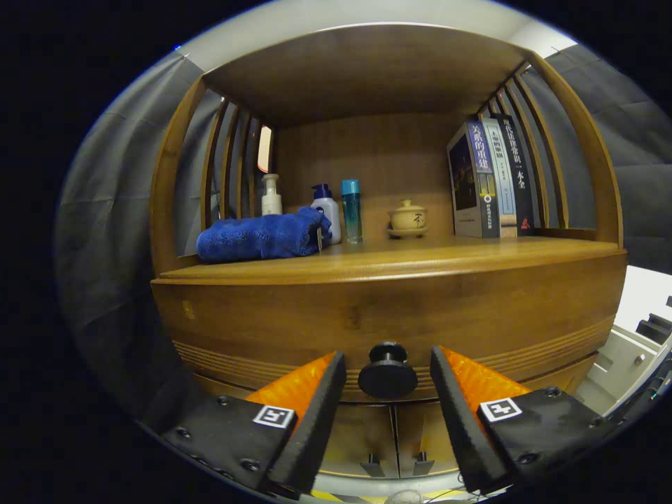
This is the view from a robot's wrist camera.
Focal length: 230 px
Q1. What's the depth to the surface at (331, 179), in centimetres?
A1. 49.2 centimetres

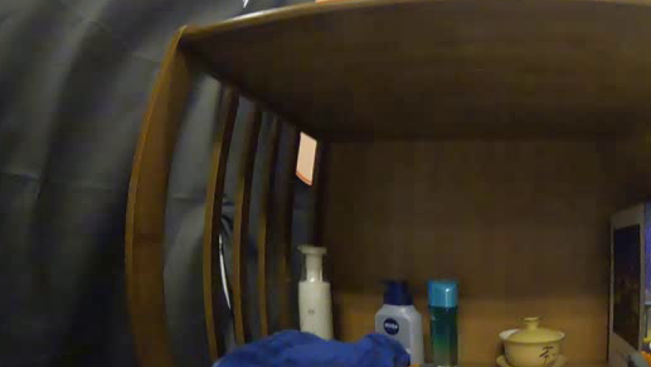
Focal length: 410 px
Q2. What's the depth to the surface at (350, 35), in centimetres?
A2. 30.2 centimetres

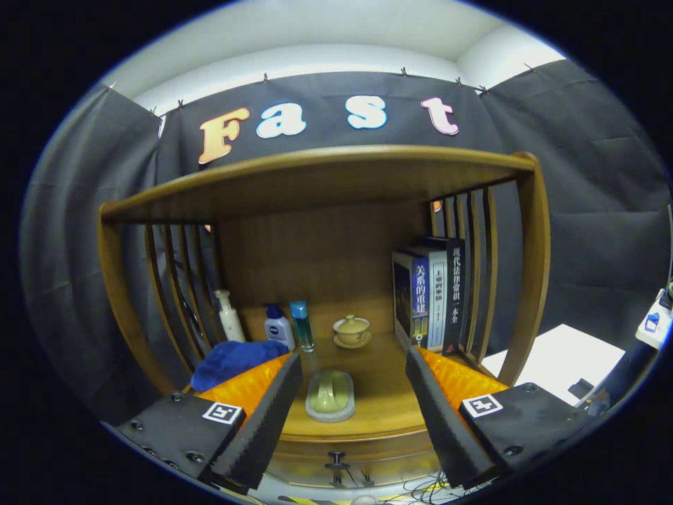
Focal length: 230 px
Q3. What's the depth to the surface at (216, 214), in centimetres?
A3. 36.8 centimetres

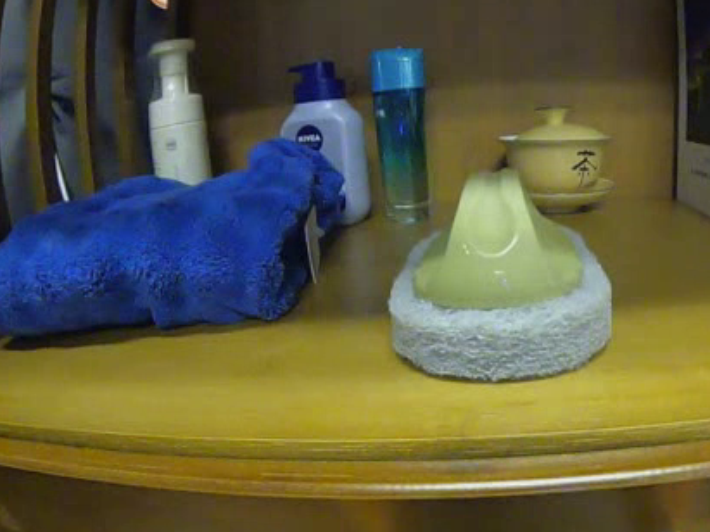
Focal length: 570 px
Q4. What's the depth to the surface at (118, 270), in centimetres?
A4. 21.2 centimetres

